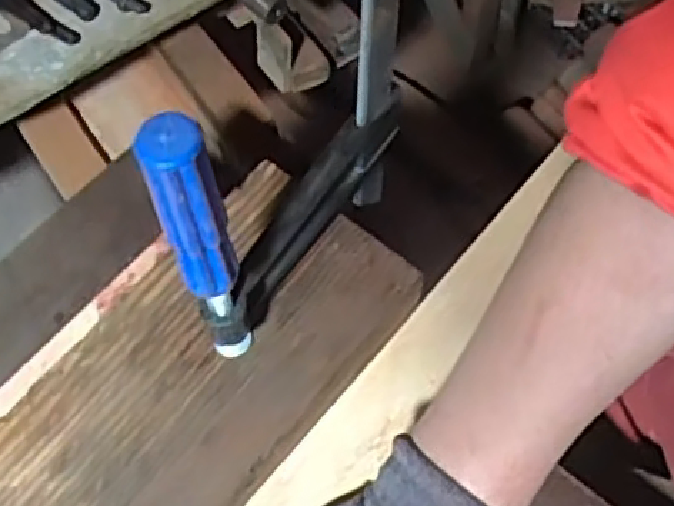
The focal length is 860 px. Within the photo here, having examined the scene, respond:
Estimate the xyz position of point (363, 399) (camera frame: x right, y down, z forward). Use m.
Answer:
(0.014, 0.080, 0.480)

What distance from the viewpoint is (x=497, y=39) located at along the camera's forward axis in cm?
146.7

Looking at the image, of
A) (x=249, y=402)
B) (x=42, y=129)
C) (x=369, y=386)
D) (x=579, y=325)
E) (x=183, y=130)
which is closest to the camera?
(x=183, y=130)

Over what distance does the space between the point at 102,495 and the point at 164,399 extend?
53mm

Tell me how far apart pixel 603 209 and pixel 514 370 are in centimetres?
8.2

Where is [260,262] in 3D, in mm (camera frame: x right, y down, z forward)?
(-38, 4, 422)

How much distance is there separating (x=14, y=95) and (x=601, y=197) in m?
0.520

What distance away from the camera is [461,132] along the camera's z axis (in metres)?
1.447

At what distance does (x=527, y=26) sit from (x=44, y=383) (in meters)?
1.218

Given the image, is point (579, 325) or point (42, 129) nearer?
point (579, 325)

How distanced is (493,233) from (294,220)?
146 mm

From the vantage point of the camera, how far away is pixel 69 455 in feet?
1.381

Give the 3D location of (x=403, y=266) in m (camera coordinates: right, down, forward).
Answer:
(0.036, 0.007, 0.473)

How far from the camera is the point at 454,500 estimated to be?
39.2cm

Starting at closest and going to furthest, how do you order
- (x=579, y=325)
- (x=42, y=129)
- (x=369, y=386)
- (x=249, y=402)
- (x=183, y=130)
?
1. (x=183, y=130)
2. (x=579, y=325)
3. (x=249, y=402)
4. (x=369, y=386)
5. (x=42, y=129)

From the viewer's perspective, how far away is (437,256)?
4.672 ft

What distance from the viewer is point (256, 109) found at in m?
0.834

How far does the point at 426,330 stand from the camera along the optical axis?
0.498m

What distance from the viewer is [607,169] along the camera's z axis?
1.256 ft

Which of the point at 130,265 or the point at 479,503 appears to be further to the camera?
the point at 130,265

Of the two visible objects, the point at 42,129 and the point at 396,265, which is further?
the point at 42,129

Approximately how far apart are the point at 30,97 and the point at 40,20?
0.229 feet

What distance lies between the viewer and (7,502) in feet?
1.346
